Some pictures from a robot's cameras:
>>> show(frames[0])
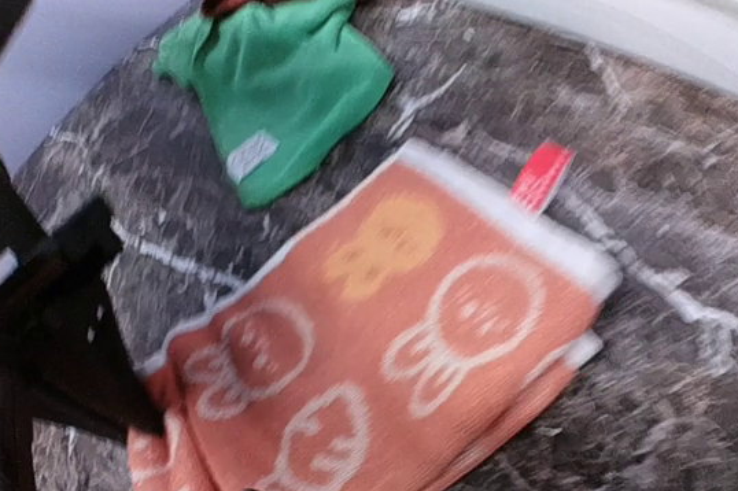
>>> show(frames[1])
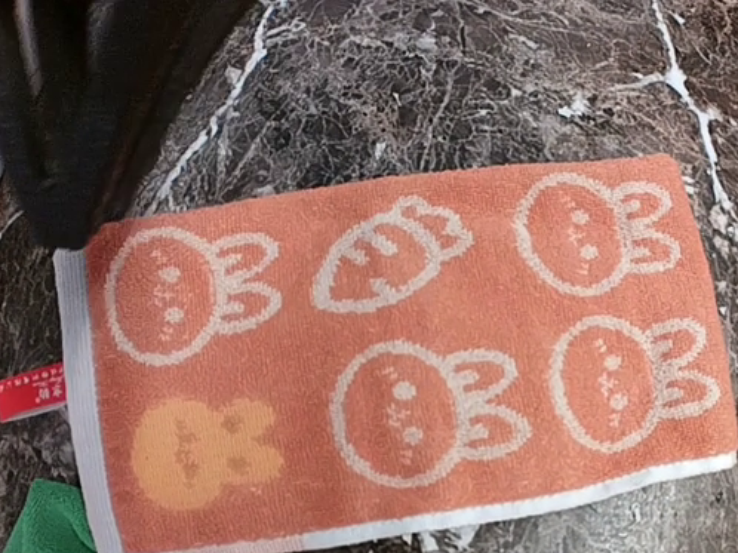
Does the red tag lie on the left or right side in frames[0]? Right.
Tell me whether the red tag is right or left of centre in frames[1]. Left.
